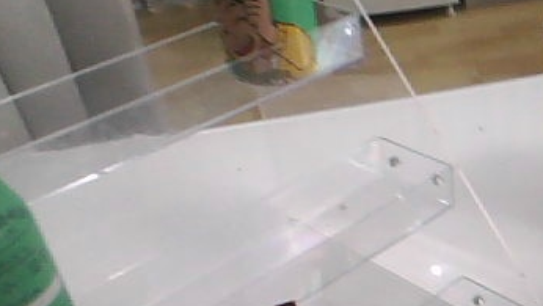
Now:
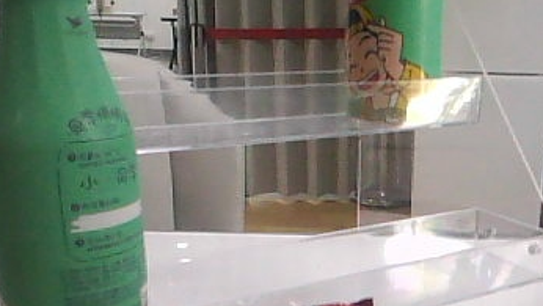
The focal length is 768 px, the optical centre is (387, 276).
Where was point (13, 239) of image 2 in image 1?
out of view
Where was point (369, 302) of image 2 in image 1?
[293, 305]
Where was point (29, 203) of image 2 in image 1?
out of view
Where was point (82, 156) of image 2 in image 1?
out of view
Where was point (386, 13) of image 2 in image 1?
out of view
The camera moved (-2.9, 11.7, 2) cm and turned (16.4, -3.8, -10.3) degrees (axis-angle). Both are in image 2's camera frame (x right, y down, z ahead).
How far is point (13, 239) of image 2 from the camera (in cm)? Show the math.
Same point in image 1: out of view, so can't triangulate
Depth ≈ 33.3 cm
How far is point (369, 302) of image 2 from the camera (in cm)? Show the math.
Same point in image 1: (293, 305)
Lens distortion: small
With the camera's turn undone = (293, 305) rotated by (-16.4, 3.8, 10.3) degrees = (317, 518)
Shift in y = 518 − 302 = 216 px
Pixels from centre = 518 − 276 = 242 px
Depth = (focal length × move down − pixels from centre × move ahead) ÷ shift = (768 × 11.7 − 242 × 2) ÷ 216 = (8985.6 − 484) ÷ 216 = 8501.6 ÷ 216 = 39.4 cm
